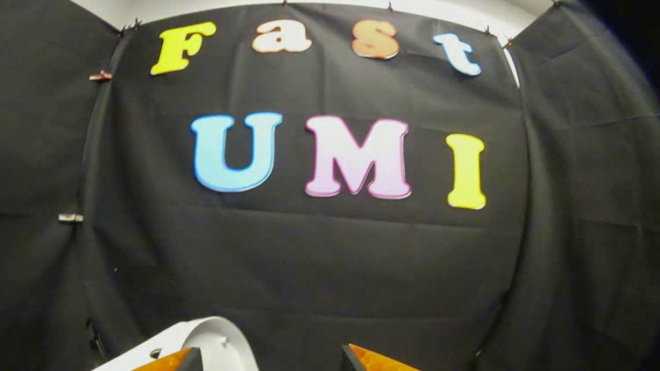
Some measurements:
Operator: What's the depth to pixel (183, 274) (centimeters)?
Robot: About 84.5 centimeters.
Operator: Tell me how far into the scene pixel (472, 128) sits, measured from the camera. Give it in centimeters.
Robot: About 101.4 centimeters.
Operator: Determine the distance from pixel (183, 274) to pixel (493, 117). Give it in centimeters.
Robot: About 138.4 centimeters.
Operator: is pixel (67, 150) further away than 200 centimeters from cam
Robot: No.
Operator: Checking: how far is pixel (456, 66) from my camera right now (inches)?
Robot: About 42.5 inches.
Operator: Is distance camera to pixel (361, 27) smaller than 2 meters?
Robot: Yes.
